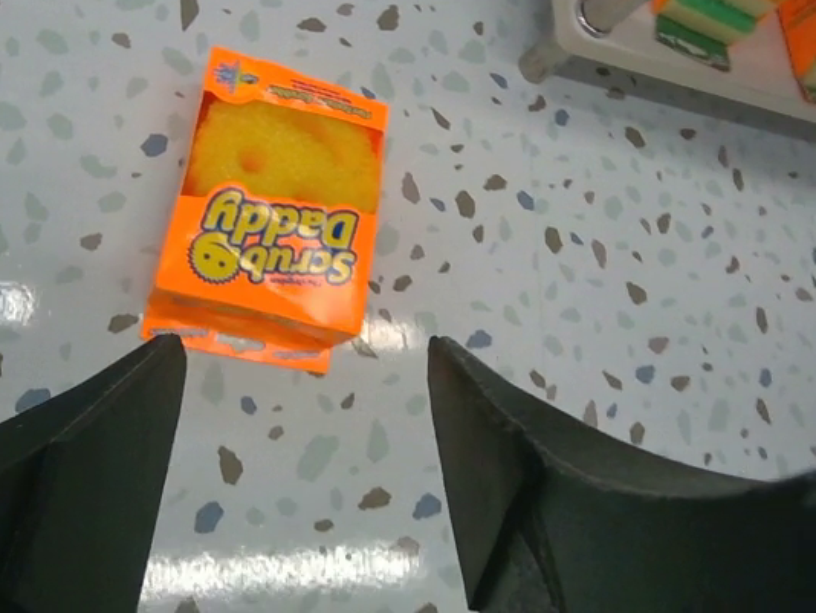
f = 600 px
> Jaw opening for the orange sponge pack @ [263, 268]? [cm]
9.9 cm
